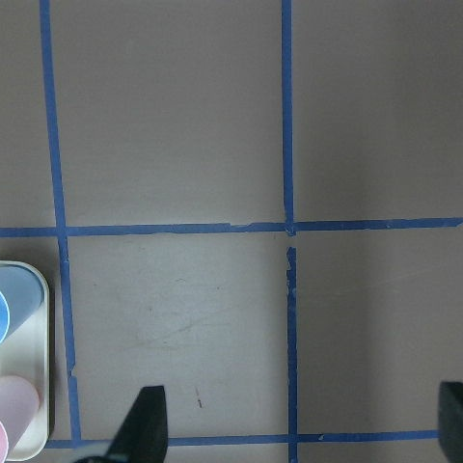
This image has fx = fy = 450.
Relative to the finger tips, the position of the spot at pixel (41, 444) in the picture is lower.
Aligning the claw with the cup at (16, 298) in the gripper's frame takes 24 centimeters to the left and 3 centimeters down.
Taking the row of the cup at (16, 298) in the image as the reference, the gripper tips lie below it.
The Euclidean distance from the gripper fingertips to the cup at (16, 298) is 35 centimeters.
